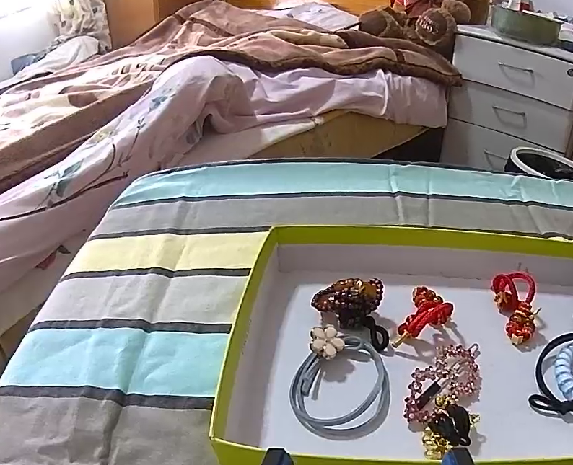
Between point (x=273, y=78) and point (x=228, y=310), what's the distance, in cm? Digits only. 80.4
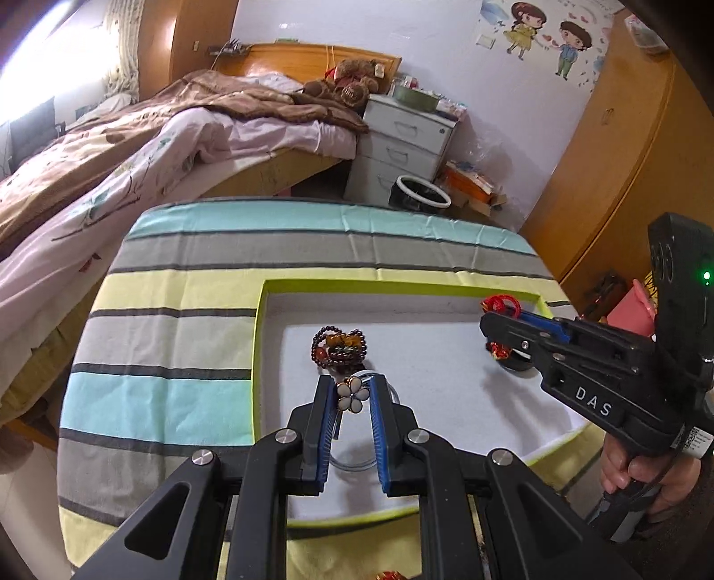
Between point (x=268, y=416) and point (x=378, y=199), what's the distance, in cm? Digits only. 128.8
